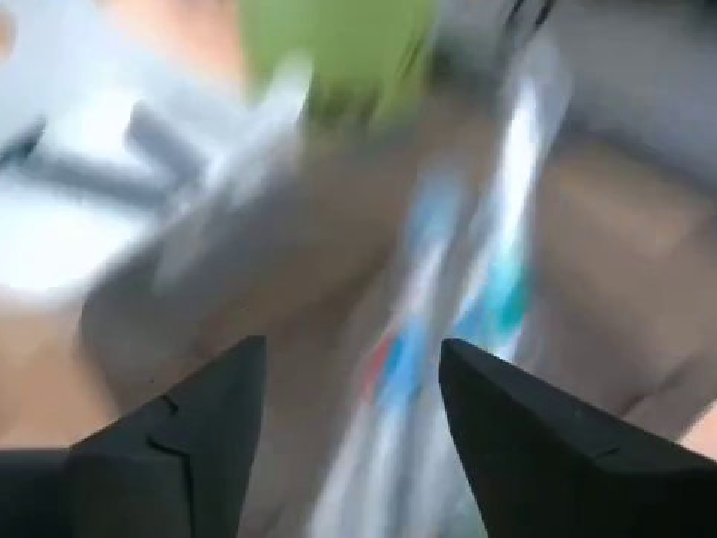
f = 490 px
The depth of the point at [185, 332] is 20.8 centimetres.
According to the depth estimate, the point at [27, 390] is 19.6 centimetres from the camera.
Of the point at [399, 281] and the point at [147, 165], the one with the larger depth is the point at [147, 165].
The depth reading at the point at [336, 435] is 18.7 centimetres.
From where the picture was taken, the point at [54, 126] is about 26.1 centimetres away.
